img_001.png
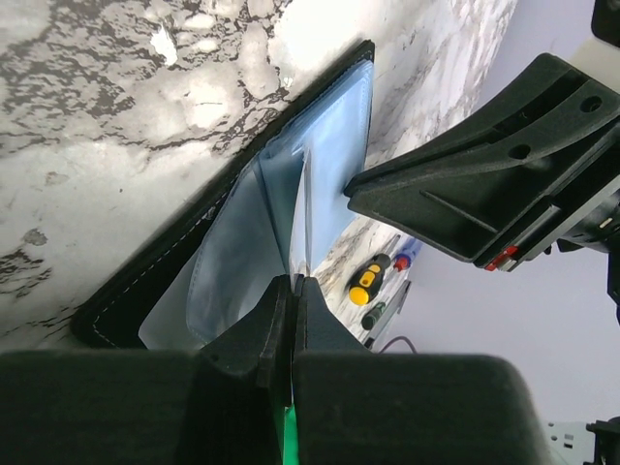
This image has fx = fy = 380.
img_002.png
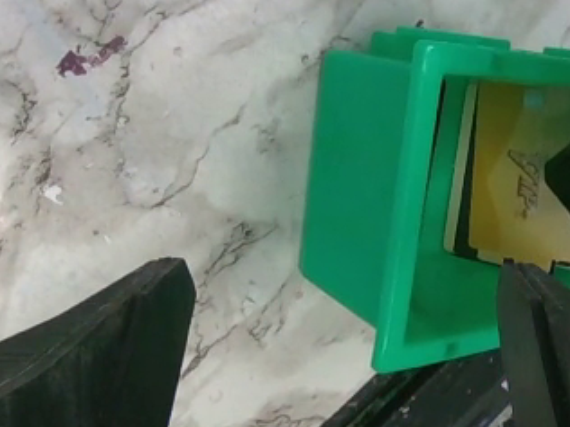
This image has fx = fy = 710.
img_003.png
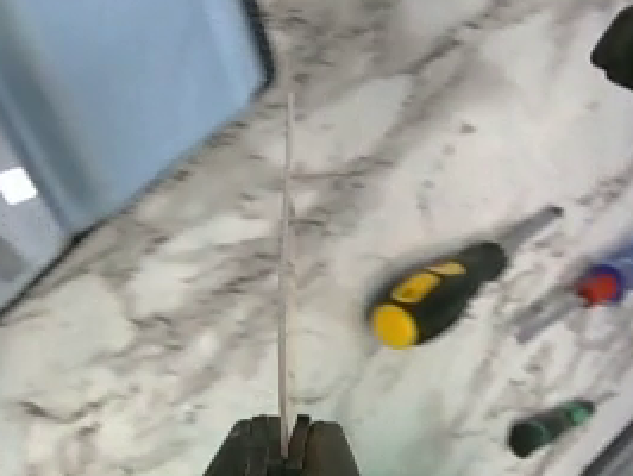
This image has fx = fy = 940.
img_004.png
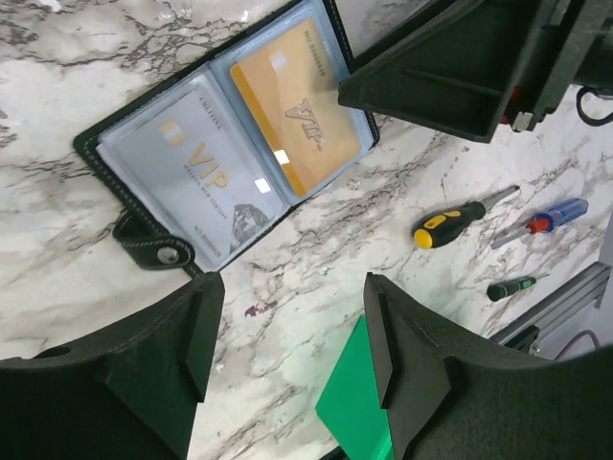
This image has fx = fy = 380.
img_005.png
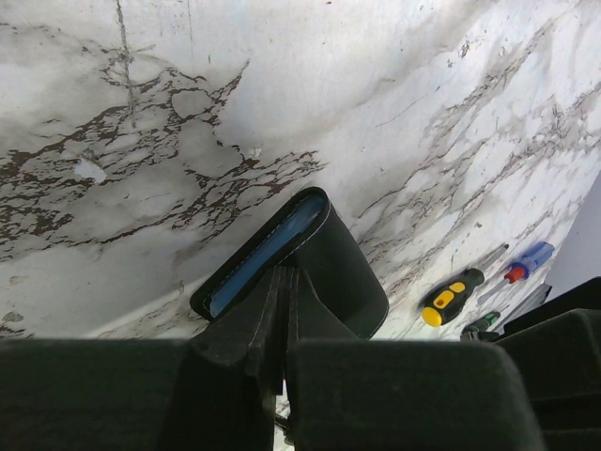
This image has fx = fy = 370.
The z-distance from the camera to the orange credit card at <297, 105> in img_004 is 20.9 cm.
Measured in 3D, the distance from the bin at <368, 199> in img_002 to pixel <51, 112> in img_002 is 11.7 cm.
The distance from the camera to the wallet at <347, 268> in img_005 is 17.5 cm.
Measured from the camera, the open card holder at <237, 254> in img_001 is 14.0 cm away.
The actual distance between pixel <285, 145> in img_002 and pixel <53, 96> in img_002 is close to 9.5 cm.
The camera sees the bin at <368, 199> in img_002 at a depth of 26.9 cm.
